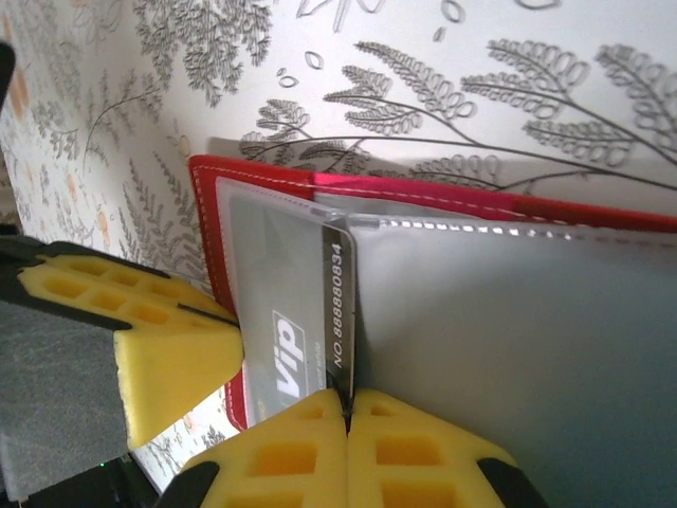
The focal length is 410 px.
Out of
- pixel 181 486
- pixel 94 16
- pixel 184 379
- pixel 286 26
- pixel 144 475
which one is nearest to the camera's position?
pixel 181 486

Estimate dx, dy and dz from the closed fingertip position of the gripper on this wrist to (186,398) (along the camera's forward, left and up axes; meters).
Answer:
(0.027, 0.047, -0.007)

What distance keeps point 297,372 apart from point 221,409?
8.9 cm

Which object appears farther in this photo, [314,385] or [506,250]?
[314,385]

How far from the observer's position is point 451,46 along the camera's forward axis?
6.9 centimetres

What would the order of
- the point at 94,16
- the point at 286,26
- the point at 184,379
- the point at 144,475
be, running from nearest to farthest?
1. the point at 286,26
2. the point at 184,379
3. the point at 94,16
4. the point at 144,475

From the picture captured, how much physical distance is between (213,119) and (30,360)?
8.1 cm

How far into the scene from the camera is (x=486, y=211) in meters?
0.067

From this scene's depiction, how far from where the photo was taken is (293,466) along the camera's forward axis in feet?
0.235

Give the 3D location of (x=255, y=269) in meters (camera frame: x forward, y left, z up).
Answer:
(0.112, 0.023, -0.004)

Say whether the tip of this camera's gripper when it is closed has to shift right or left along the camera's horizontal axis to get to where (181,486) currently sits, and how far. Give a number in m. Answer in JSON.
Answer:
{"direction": "left", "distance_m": 0.024}

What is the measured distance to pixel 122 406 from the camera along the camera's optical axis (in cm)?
10.8

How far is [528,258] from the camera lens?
61 mm

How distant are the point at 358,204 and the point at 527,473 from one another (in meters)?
0.056

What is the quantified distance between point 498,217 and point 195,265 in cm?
12.6

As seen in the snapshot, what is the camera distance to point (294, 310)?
0.101 metres

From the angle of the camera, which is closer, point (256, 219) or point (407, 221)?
point (407, 221)

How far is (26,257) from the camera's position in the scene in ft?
0.394

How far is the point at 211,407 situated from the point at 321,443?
135 mm

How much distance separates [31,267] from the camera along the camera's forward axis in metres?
0.117

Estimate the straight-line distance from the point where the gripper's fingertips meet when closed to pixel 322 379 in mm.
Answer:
9

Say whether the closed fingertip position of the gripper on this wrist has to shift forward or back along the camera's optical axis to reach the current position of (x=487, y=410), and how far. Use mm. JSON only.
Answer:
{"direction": "back", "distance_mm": 23}

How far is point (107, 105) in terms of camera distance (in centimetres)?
18.9

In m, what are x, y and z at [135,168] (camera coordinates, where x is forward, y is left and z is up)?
(0.182, 0.091, 0.038)

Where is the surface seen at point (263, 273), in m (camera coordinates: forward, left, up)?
(0.109, 0.020, -0.005)

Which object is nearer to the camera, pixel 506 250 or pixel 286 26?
pixel 506 250

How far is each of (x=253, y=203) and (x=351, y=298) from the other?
3.9 centimetres
